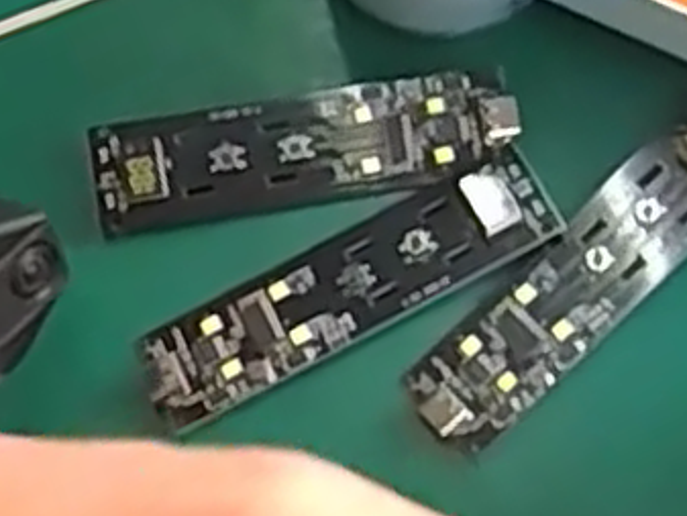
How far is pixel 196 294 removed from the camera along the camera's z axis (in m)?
0.293

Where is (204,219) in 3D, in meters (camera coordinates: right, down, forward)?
(-0.030, -0.009, 0.295)

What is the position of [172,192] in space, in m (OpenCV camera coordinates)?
(-0.037, -0.014, 0.294)

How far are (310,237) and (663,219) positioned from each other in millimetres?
75

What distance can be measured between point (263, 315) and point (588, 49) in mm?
92

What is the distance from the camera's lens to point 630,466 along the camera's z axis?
0.288 meters

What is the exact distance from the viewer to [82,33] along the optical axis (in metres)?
0.310

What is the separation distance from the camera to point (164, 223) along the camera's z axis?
0.968 feet

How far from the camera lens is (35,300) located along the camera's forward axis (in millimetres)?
253

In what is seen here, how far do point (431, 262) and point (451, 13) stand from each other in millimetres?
55

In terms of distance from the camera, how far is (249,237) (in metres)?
0.294

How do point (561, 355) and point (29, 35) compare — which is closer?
point (561, 355)

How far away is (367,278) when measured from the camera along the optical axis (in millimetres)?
286

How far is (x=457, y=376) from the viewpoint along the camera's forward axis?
28.3 centimetres

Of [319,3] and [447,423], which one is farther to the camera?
[319,3]

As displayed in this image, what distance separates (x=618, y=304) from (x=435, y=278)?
39mm

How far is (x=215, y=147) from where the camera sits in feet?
0.963

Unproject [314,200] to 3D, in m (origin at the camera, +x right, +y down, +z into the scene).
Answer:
(-0.006, -0.013, 0.295)

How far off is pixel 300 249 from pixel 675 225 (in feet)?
0.263
